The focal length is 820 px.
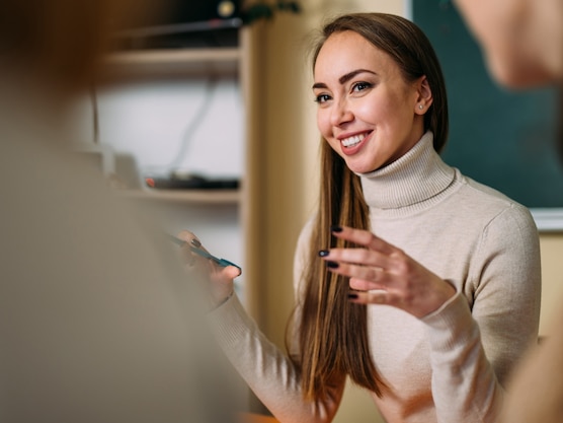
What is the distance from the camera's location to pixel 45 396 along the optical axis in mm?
342

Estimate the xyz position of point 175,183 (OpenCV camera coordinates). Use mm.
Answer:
(-234, -63, 1814)

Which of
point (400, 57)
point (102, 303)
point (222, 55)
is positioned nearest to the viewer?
point (102, 303)

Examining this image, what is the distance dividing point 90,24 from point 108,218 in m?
0.08

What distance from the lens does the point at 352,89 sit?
29.1 inches

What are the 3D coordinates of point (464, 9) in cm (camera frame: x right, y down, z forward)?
(8, -9, 35)

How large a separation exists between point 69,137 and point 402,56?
1.44 feet

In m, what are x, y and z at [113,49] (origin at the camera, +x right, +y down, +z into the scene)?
(-0.07, -0.07, 0.35)

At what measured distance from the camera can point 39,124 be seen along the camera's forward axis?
35 centimetres

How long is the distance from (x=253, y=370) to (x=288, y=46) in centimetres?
116

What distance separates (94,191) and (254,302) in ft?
4.70

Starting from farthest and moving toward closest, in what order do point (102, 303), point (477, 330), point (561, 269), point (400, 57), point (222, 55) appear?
point (222, 55) → point (561, 269) → point (400, 57) → point (477, 330) → point (102, 303)

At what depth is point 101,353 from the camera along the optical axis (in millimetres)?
343

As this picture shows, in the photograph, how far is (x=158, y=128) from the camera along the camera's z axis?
197 centimetres

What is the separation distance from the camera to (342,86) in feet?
2.42

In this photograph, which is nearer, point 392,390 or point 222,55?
point 392,390

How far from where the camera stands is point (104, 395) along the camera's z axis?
0.34 meters

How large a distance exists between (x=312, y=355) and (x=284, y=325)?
3.28 ft

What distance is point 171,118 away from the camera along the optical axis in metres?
1.96

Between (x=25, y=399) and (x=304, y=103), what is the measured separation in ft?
5.03

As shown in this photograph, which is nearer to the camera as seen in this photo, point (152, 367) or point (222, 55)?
point (152, 367)

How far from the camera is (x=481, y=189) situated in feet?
2.51

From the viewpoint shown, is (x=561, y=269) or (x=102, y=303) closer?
(x=102, y=303)
